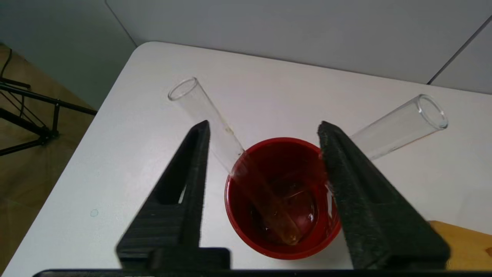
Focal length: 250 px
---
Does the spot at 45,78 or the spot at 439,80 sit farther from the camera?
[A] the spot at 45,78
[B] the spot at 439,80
A
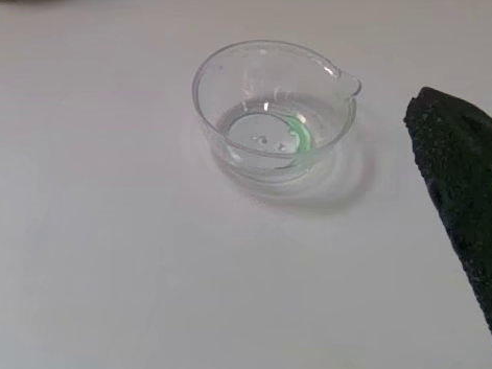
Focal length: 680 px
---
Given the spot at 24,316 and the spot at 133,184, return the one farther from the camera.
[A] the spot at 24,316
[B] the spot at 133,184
B
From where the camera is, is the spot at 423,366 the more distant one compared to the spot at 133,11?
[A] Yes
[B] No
B
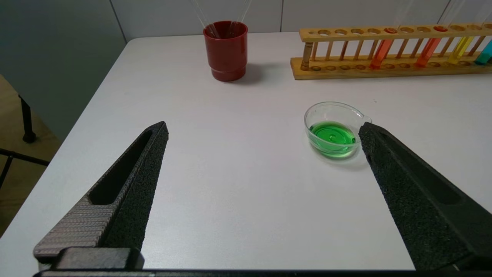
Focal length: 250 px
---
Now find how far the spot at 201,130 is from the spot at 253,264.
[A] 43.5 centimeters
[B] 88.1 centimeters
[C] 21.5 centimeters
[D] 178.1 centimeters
C
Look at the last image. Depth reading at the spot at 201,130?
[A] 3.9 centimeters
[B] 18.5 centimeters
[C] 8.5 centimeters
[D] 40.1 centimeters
D
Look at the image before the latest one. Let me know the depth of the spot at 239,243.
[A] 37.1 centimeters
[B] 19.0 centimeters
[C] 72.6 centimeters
A
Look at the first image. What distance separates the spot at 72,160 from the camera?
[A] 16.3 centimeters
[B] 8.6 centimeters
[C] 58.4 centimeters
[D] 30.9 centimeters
D
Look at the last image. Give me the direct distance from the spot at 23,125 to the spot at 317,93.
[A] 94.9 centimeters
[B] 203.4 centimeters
B
